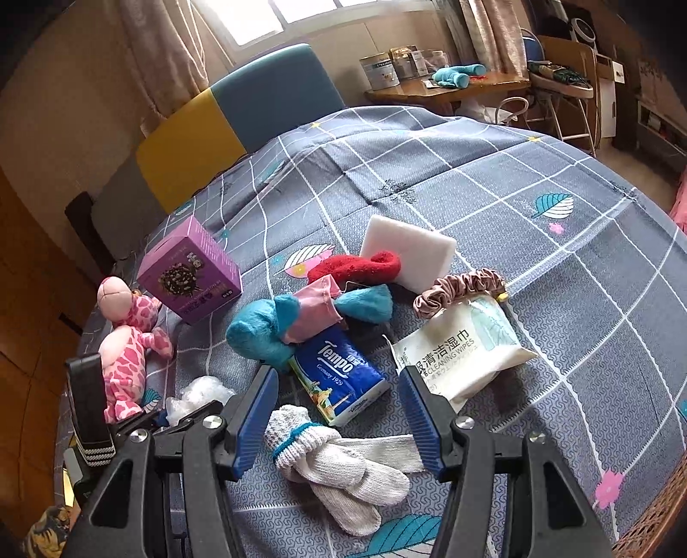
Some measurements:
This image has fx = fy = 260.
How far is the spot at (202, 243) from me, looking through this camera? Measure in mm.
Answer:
296 mm
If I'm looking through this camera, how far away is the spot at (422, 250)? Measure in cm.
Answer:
22.2 cm
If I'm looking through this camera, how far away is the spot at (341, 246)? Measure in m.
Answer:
0.324 m
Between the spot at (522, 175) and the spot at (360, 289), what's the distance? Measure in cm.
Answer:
30.6 cm
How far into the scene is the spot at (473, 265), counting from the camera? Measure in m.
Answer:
0.236 m
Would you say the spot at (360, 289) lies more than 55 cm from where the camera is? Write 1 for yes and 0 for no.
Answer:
0
